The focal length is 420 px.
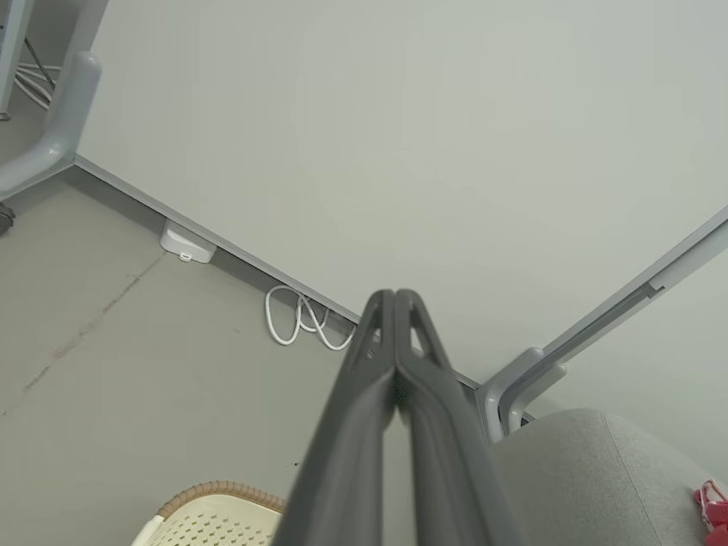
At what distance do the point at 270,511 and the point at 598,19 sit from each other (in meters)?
0.73

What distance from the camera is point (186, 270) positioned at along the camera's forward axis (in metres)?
0.79

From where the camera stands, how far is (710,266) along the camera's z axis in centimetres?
72.4

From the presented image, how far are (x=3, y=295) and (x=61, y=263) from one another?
94mm

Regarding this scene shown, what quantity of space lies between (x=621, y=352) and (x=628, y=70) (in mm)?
581

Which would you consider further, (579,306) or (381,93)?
(579,306)

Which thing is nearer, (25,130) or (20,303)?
(20,303)

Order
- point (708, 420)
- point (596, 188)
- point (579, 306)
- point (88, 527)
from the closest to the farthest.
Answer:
1. point (88, 527)
2. point (596, 188)
3. point (579, 306)
4. point (708, 420)

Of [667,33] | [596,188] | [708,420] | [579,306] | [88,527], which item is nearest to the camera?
[88,527]

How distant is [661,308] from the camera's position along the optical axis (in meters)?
0.79

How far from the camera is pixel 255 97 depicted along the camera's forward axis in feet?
2.13

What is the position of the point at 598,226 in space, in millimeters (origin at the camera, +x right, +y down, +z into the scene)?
(419, -83, 708)

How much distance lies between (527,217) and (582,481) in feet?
1.38

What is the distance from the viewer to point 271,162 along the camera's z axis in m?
0.70

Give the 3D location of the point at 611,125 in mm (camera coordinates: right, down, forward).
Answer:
(387, -231, 615)

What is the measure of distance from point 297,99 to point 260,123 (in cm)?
7.3

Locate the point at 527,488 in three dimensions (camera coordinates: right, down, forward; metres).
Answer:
(0.245, 0.325, 0.602)

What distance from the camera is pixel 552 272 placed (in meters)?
0.77

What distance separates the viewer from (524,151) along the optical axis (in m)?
0.65

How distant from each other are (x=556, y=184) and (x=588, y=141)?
8.2cm

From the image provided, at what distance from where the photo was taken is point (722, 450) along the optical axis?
39.29 inches

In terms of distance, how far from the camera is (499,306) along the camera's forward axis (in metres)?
0.82

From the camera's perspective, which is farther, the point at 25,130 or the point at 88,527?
the point at 25,130
